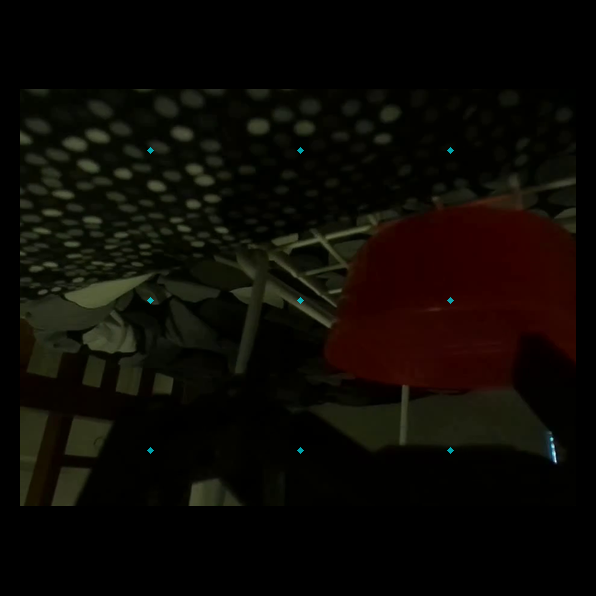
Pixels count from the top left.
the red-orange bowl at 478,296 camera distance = 11.0 centimetres
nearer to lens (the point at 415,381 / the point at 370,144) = The point at 370,144
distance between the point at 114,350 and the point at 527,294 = 61.8 centimetres
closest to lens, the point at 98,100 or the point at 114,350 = The point at 98,100
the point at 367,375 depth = 20.6 centimetres
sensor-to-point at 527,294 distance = 11.1 centimetres
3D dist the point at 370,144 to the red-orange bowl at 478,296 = 4.6 centimetres
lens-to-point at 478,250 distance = 11.7 centimetres
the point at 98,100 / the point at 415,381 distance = 17.6 centimetres
